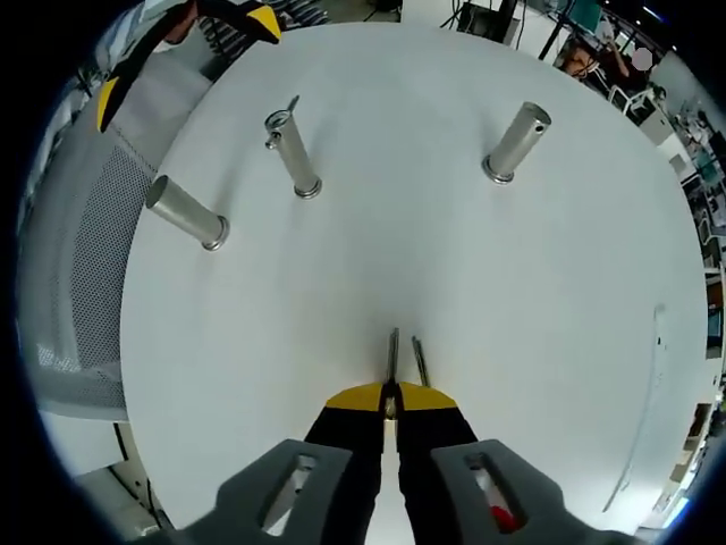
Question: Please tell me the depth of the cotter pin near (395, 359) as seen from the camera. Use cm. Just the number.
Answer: 12

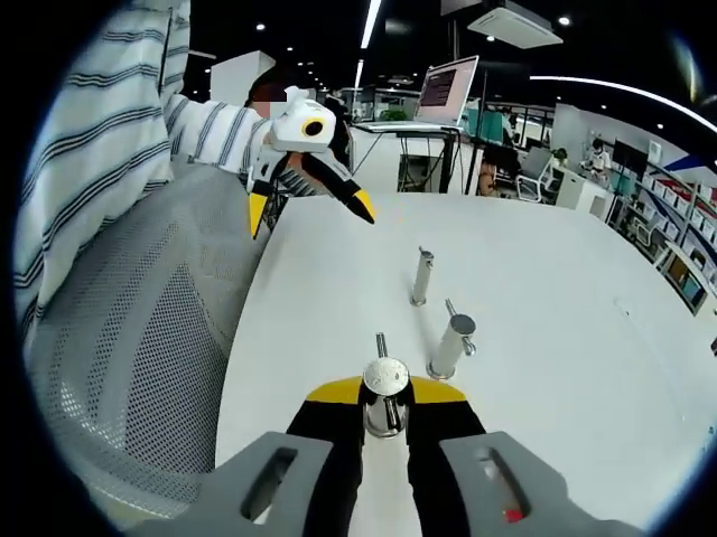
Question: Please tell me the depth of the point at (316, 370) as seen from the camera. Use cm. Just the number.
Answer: 19

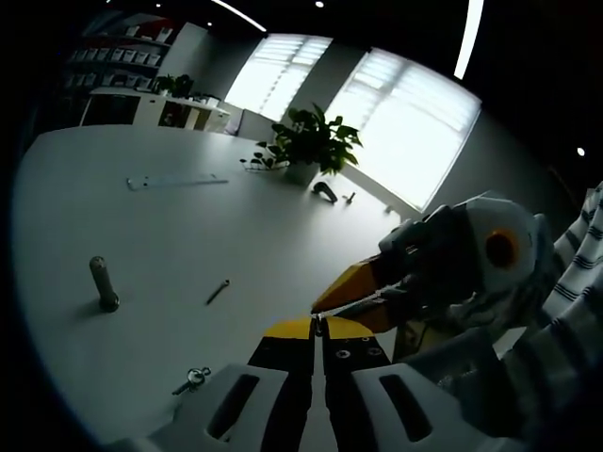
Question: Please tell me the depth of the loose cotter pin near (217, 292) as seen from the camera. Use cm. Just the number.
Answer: 24

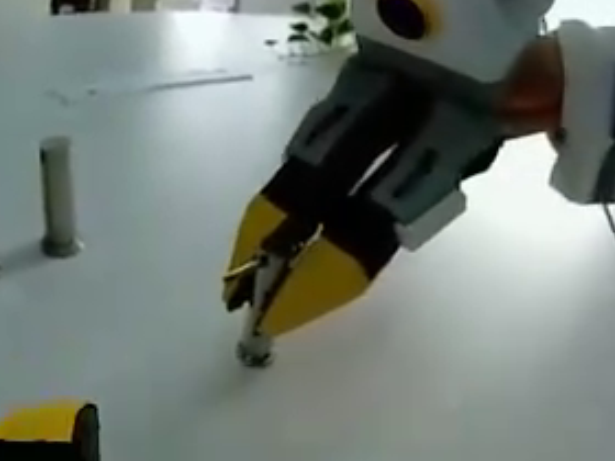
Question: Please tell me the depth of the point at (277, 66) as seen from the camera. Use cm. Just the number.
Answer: 74

